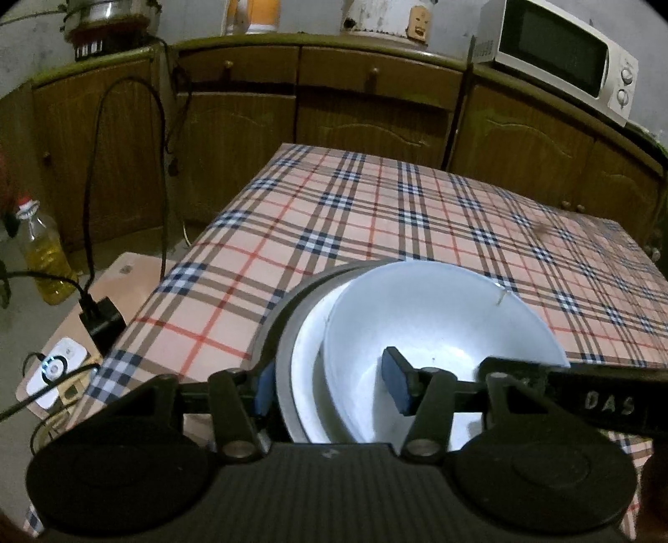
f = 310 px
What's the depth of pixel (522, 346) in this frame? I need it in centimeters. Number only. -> 16
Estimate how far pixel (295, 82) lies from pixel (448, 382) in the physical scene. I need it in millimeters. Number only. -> 751
